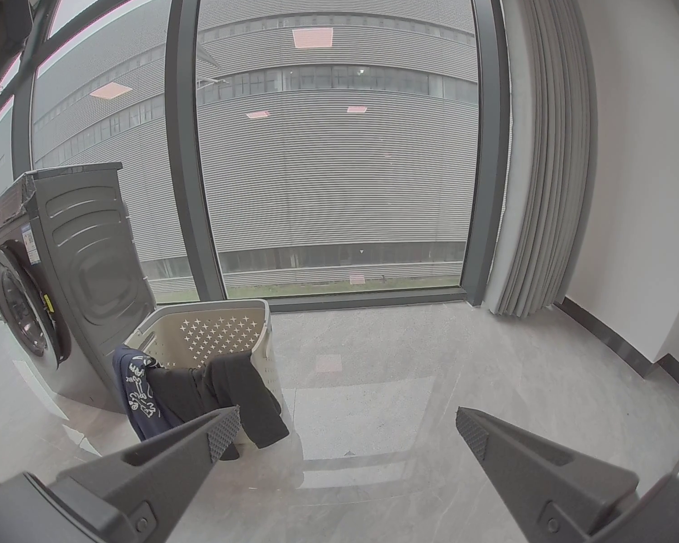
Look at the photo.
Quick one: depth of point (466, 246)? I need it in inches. 50.6
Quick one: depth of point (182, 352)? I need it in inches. 26.0
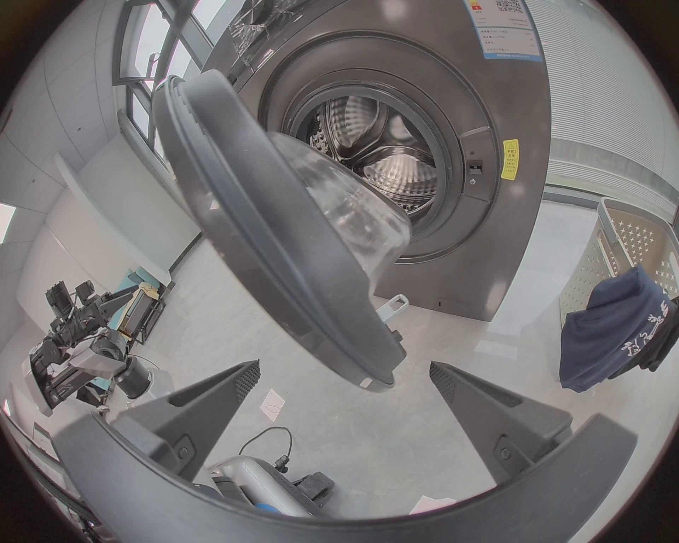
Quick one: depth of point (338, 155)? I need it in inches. 23.8
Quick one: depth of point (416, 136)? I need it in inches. 16.2
